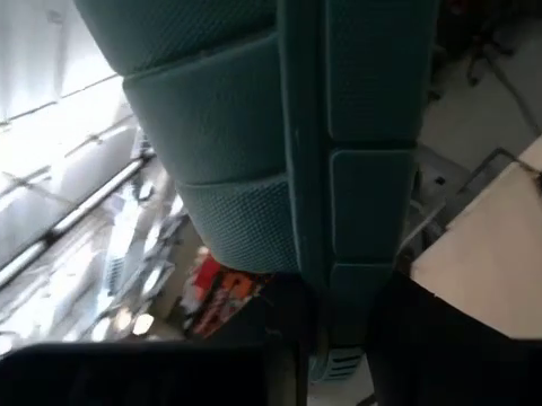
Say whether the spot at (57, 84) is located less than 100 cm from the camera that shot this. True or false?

false

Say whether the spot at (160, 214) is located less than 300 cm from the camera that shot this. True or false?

false

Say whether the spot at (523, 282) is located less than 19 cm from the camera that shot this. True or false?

false

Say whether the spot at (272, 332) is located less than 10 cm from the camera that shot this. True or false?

true

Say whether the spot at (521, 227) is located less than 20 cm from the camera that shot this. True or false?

false

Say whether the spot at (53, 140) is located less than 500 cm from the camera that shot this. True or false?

true

